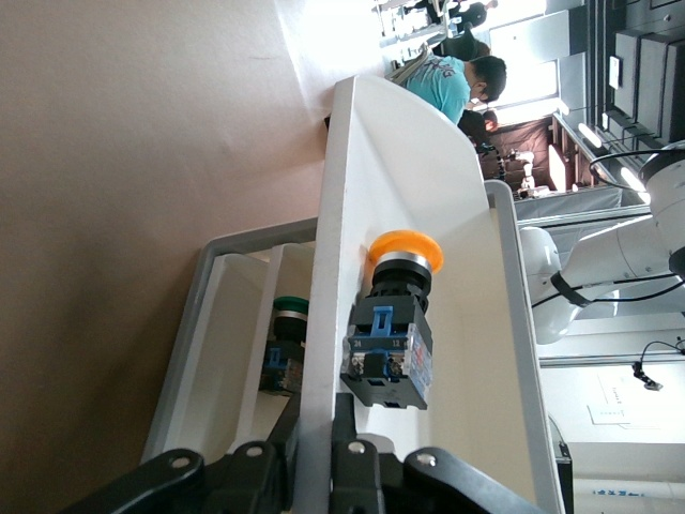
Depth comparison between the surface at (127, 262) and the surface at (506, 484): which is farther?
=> surface at (127, 262)
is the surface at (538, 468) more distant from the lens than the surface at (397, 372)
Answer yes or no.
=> Yes.
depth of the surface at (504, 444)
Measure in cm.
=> 25.2
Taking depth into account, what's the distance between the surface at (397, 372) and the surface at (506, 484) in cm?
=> 13.5
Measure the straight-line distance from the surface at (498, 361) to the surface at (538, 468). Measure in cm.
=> 7.4
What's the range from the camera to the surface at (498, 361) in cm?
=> 28.4
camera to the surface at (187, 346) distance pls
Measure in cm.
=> 35.8
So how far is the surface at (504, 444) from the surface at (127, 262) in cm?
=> 30.0
